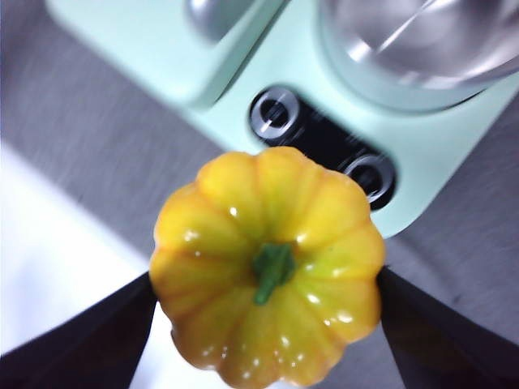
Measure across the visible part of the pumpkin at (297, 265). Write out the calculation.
Actual span: about 6.8 cm
Edges: (150, 275), (383, 260)
Apparent span = sqrt((383 - 150)^2 + (275 - 260)^2) = 233 px
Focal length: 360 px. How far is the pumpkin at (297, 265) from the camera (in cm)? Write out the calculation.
Distance = focal length * actual span / apparent span = 360 * 6.8 / 233 = 10.5 cm
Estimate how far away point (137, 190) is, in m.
0.38
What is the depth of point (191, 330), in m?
0.10
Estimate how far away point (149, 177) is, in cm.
37.7
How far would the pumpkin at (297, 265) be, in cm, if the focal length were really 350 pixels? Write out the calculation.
Distance = focal length * actual span / apparent span = 350 * 6.8 / 233 = 10.2 cm
